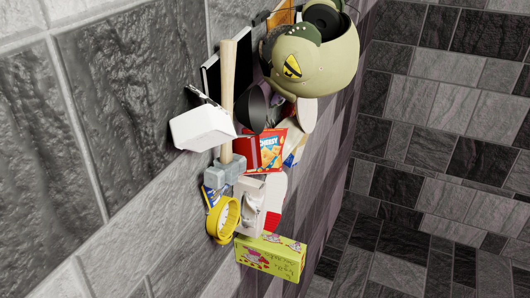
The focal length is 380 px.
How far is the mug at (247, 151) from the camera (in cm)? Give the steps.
Endpoints: (247, 137), (247, 170)
Physical size: about 8.5 cm
Size in the image = 170 - 137 = 33 px
Distance = focal length * physical size / size in the image = 380 * 8.5 / 33 = 97.9 cm
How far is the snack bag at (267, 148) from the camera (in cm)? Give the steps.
Endpoints: (266, 128), (265, 173)
Physical size: about 12.8 cm
Size in the image = sqrt((266 - 265)^2 + (173 - 128)^2) = 45 px
Distance = focal length * physical size / size in the image = 380 * 12.8 / 45 = 108.1 cm
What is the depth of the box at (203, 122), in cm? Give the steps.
Endpoints: (168, 121), (232, 121)
Physical size: about 12.3 cm
Size in the image = 232 - 168 = 64 px
Distance = focal length * physical size / size in the image = 380 * 12.3 / 64 = 73.0 cm
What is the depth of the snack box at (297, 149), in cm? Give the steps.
Endpoints: (308, 135), (284, 165)
Physical size: about 13.9 cm
Size in the image = sqrt((308 - 284)^2 + (165 - 135)^2) = 38 px
Distance = focal length * physical size / size in the image = 380 * 13.9 / 38 = 139.0 cm
